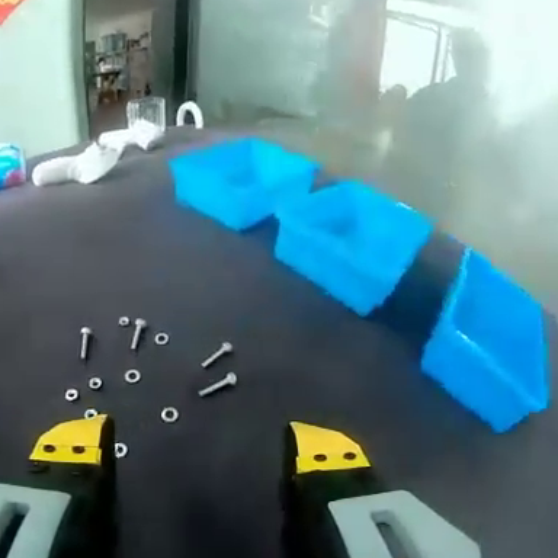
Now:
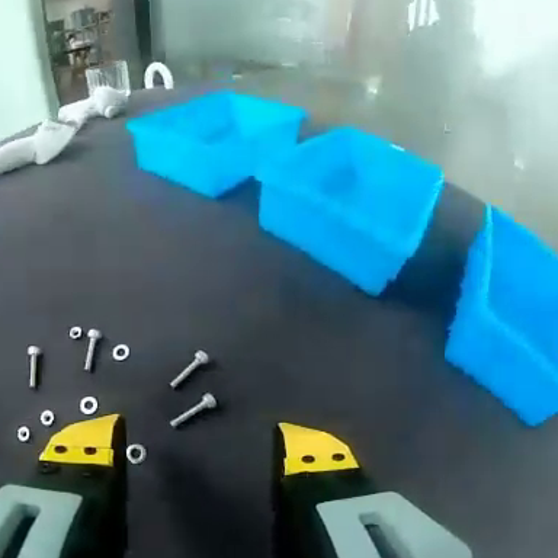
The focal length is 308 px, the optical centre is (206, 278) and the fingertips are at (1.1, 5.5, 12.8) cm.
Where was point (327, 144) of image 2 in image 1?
[335, 196]
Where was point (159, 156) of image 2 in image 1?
[193, 191]
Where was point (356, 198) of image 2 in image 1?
[354, 240]
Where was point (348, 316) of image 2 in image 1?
[342, 332]
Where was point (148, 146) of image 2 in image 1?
[185, 181]
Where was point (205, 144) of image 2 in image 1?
[233, 186]
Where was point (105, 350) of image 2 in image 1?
[149, 336]
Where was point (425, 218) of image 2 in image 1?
[406, 256]
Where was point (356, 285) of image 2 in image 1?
[349, 308]
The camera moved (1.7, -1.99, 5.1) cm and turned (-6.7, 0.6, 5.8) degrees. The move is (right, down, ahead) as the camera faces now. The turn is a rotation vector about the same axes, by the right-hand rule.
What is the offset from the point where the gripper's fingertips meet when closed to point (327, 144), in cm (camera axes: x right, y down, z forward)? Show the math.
In image 1: (335, 196)
Lens distortion: too large to triangulate
Depth by eye ≈ 25.1 cm
Right of the camera ≈ 11.3 cm
Down from the camera ≈ -12.4 cm
From the fingertips = (right, down, depth) - fingertips = (11.3, -12.4, 25.1) - (1.1, 5.5, 12.8) = (10.2, -17.9, 12.3) cm
Is that point where the fingertips would close? no
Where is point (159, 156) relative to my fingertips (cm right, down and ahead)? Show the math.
In image 1: (193, 191)
Lens distortion: too large to triangulate
Depth by eye ≈ 28.0 cm
Right of the camera ≈ -4.6 cm
Down from the camera ≈ -11.9 cm
From the fingertips = (right, down, depth) - fingertips = (-4.6, -11.9, 28.0) - (1.1, 5.5, 12.8) = (-5.7, -17.4, 15.2) cm
Is that point where the fingertips would close? no
